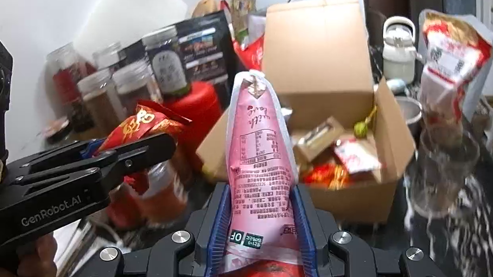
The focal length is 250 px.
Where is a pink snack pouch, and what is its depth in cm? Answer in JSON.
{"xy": [259, 152], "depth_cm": 13.0}
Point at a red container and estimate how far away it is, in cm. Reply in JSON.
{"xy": [199, 106], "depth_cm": 39.8}
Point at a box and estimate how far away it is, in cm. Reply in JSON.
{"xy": [316, 62], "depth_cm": 48.2}
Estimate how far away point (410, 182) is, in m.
0.336
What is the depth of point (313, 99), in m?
0.475
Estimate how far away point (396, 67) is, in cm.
59.3
